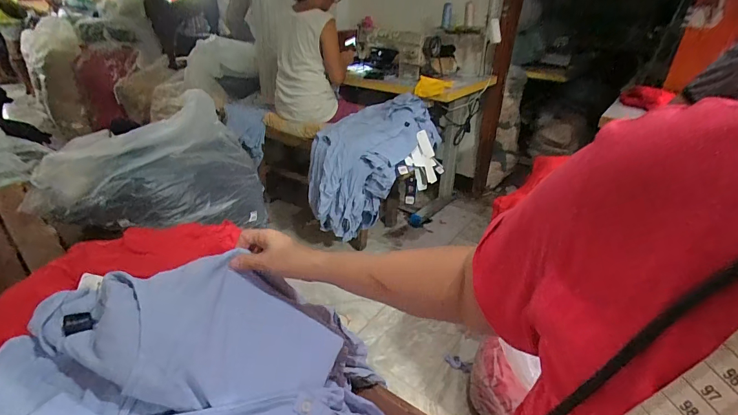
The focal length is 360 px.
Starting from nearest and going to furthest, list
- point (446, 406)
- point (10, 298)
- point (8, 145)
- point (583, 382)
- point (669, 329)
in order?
point (669, 329), point (583, 382), point (10, 298), point (446, 406), point (8, 145)

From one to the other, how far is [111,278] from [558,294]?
45.7 cm

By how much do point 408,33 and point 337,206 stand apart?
1.417 metres

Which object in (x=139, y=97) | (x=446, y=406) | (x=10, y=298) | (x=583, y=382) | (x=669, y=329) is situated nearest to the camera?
(x=669, y=329)

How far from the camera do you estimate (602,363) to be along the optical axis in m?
0.165

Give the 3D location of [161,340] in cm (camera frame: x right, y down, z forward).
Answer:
(-21.1, 13.6, 36.7)

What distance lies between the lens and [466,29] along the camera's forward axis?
251.7 centimetres

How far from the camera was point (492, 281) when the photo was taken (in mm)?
279

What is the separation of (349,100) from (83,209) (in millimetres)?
1458

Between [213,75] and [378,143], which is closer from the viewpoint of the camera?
[378,143]

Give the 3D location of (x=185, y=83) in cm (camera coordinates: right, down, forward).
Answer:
(-111.5, -75.3, 219.0)

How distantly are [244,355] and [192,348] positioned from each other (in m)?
0.053

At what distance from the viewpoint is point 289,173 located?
199.0 cm

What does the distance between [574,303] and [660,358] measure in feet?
0.138

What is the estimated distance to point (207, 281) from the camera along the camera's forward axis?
1.408ft

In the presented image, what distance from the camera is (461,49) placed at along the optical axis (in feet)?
8.064

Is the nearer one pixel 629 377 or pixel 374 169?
pixel 629 377

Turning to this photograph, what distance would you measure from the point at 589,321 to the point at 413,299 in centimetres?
26.2

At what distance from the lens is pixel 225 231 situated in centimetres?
64.1

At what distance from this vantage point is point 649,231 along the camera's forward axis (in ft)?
0.540

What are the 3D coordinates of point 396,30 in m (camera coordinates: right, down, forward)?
(0.160, -1.036, 2.102)

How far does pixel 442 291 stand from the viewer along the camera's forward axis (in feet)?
1.373
